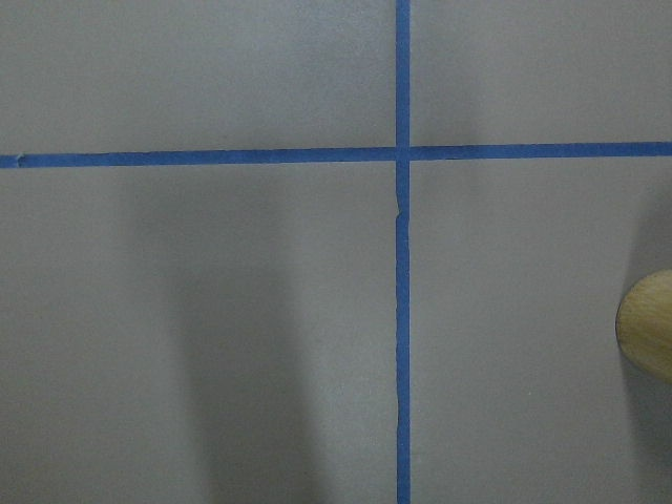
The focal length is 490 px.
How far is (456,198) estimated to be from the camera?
1.161ft

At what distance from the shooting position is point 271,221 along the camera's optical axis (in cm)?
35.9

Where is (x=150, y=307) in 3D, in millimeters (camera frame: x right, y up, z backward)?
(-141, -43, -366)

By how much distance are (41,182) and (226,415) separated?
22.3cm

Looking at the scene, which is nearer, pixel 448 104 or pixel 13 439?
pixel 448 104

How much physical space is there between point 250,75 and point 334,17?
7.3 centimetres

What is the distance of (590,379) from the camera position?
36.0 centimetres

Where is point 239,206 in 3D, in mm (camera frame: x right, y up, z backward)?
(-72, 33, -359)

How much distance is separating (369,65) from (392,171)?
0.255ft

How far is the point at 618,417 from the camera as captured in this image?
36.1 centimetres

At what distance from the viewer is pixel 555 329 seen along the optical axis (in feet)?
1.18

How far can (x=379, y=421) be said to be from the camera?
367mm

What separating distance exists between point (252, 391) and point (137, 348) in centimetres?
9.3

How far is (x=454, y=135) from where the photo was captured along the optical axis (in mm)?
351

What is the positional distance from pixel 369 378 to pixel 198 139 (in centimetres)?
21.8

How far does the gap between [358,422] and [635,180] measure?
0.27 metres

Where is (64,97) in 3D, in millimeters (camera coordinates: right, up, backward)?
(-201, 113, -357)

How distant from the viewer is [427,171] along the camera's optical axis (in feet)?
1.16

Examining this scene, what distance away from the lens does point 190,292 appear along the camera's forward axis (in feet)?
1.20
